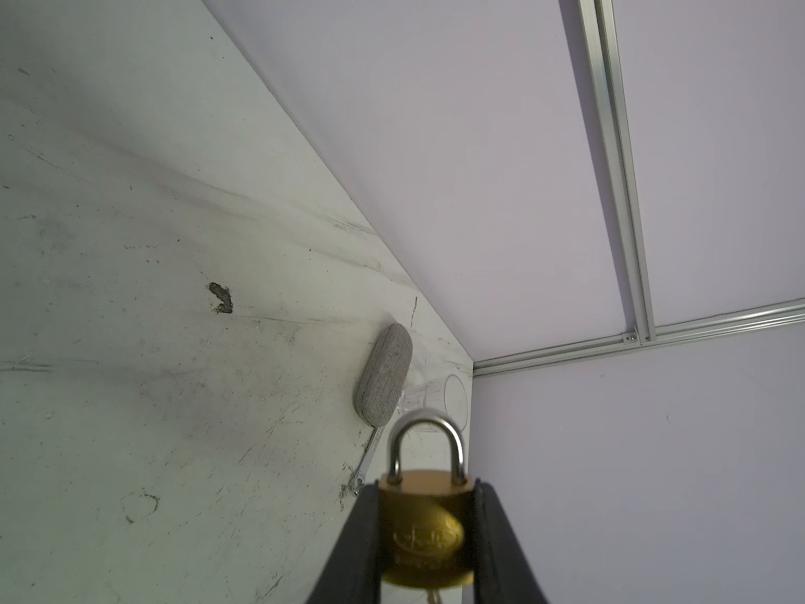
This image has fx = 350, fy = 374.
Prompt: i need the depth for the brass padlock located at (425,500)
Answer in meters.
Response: About 0.082 meters

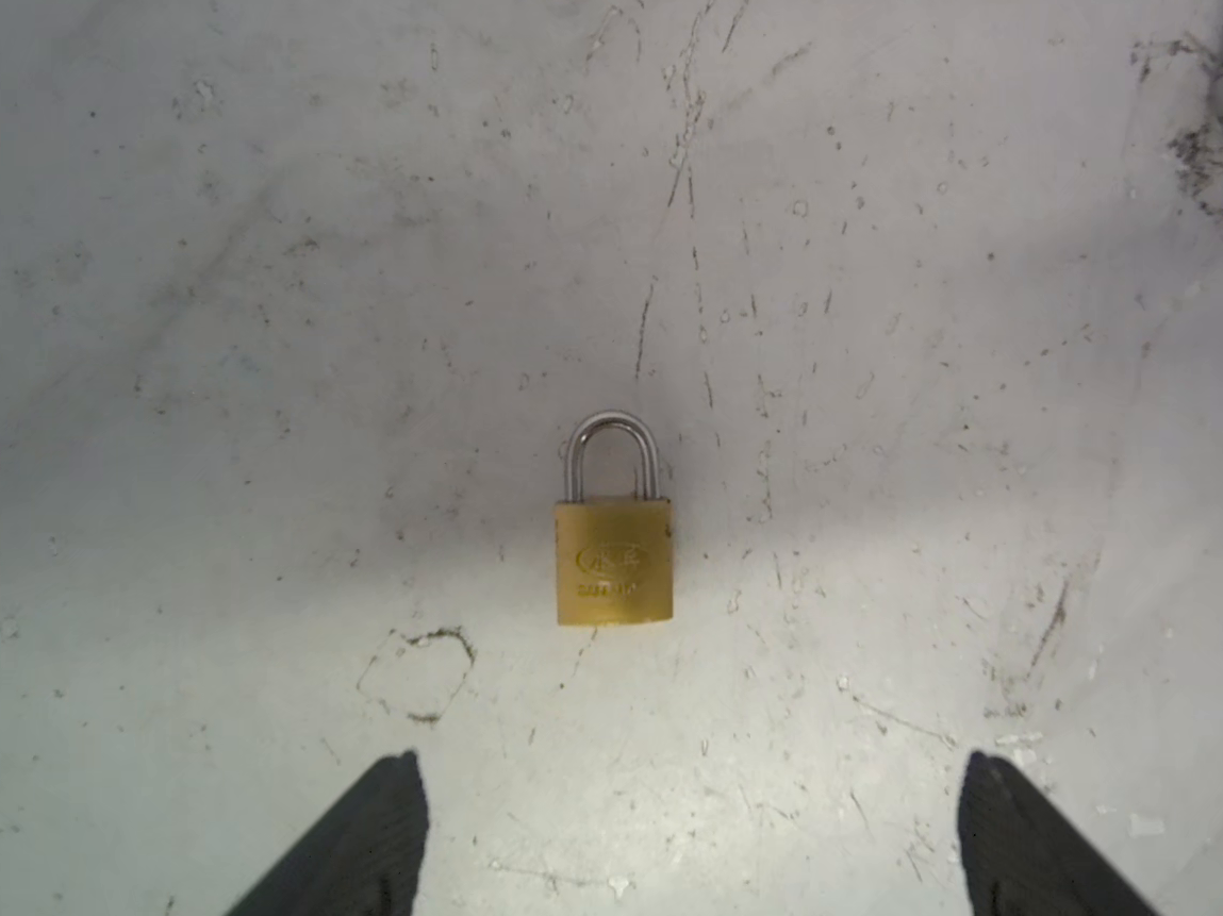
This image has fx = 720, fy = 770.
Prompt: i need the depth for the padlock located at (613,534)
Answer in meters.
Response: About 0.151 meters

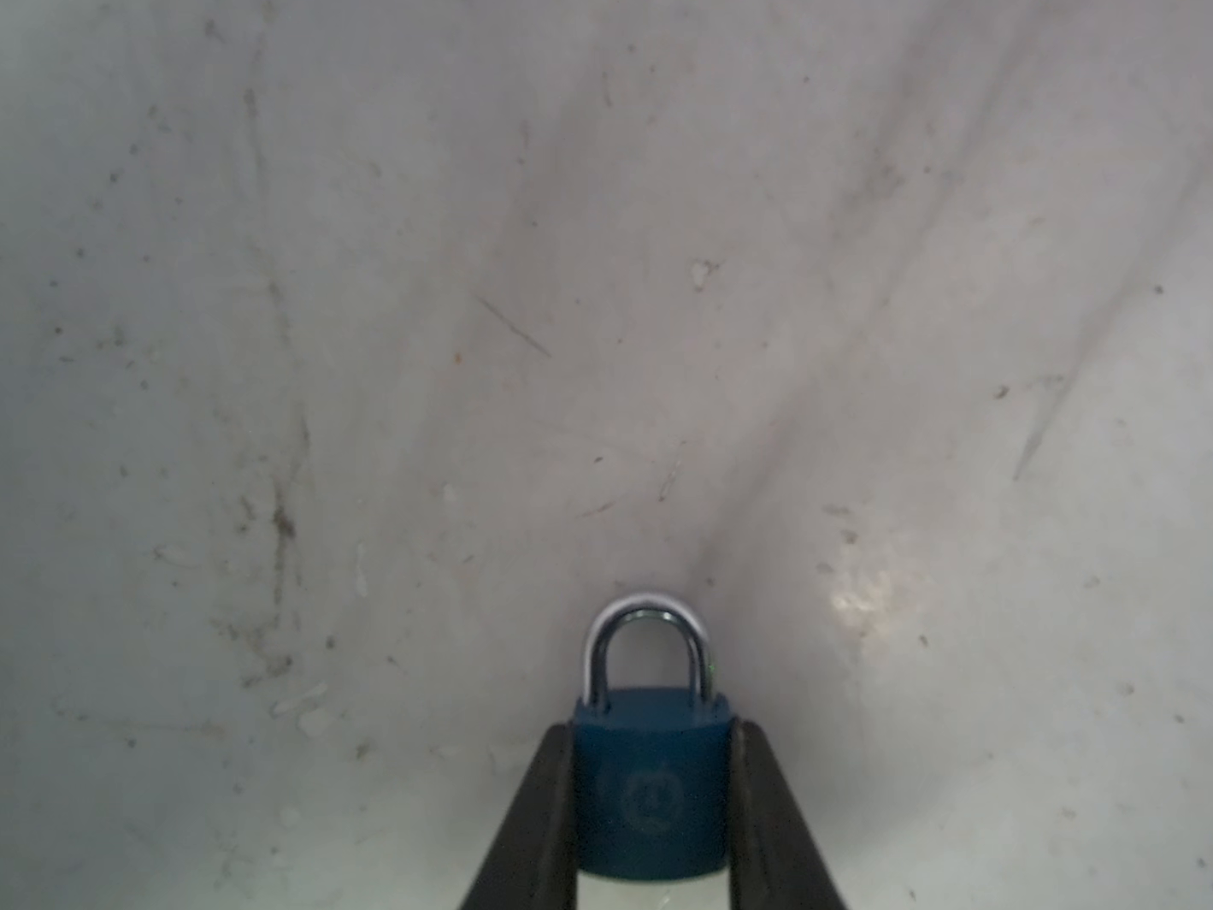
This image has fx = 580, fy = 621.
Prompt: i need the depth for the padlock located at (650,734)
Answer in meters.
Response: About 0.085 meters

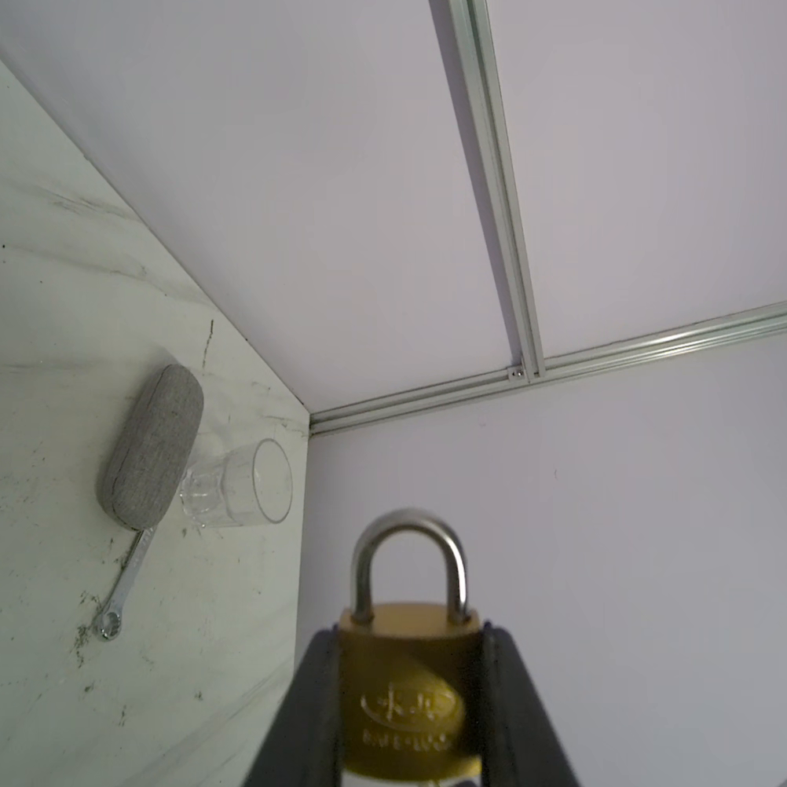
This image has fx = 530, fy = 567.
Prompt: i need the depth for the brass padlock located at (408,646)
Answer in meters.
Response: About 0.077 meters

